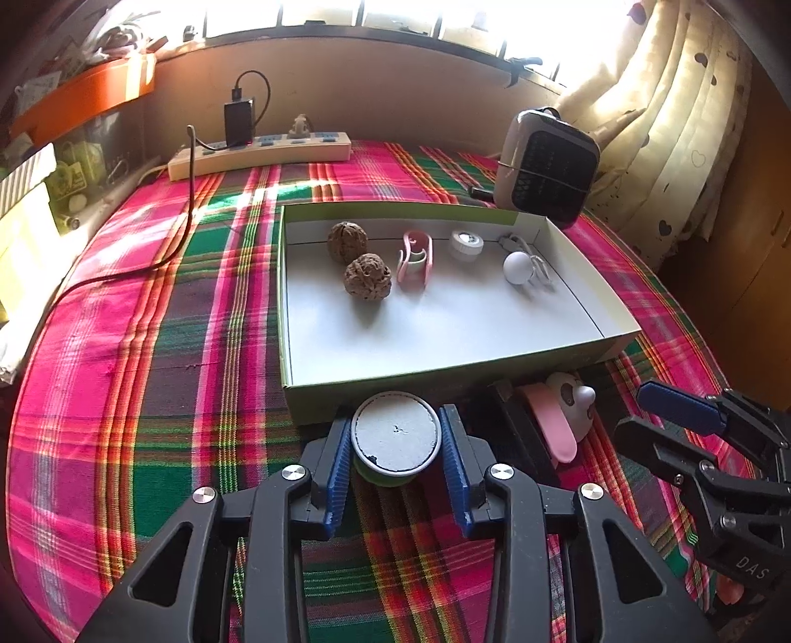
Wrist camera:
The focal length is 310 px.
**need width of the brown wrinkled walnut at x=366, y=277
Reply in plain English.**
The brown wrinkled walnut at x=366, y=277: about 1.1 in.

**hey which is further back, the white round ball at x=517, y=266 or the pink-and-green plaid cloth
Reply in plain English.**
Looks like the white round ball.

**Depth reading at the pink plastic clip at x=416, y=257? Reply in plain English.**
8.2 in or so.

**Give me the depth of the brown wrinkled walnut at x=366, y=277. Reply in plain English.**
Estimated at 6.7 in.

